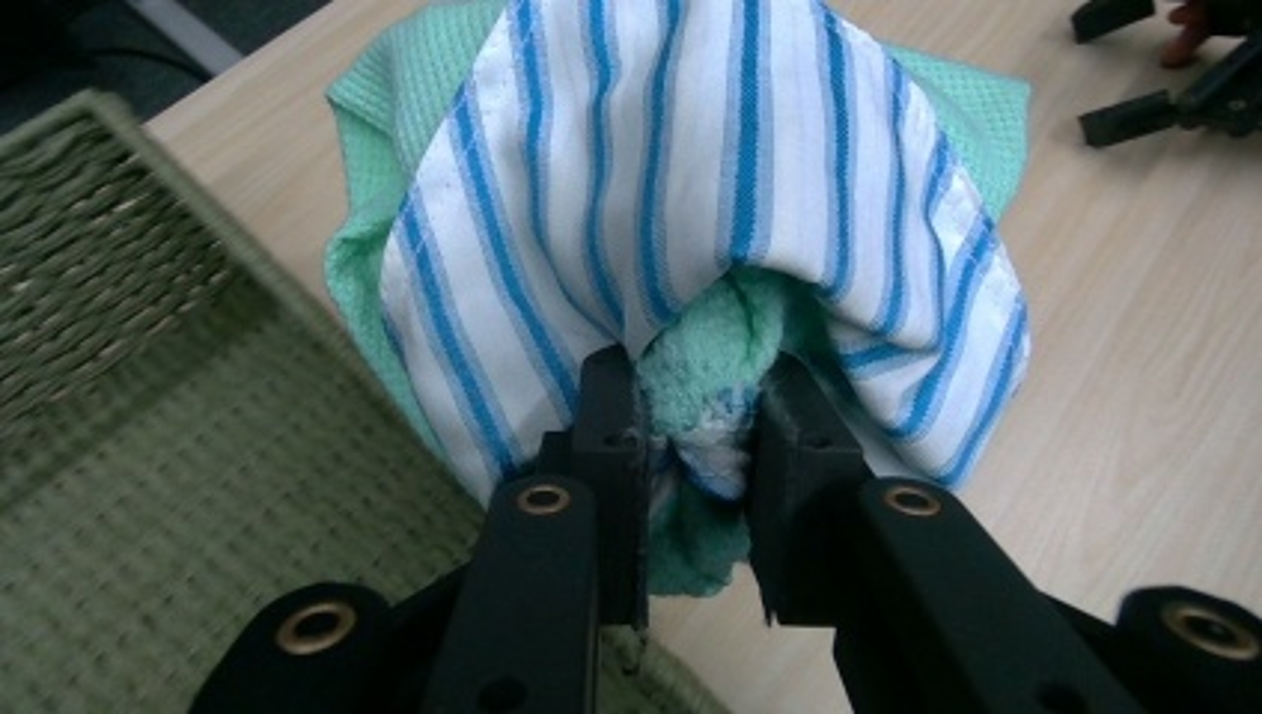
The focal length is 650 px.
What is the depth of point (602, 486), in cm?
7.5
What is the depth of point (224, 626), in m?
0.266
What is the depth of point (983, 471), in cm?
29.8
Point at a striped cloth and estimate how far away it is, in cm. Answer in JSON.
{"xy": [671, 165], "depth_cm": 7.9}
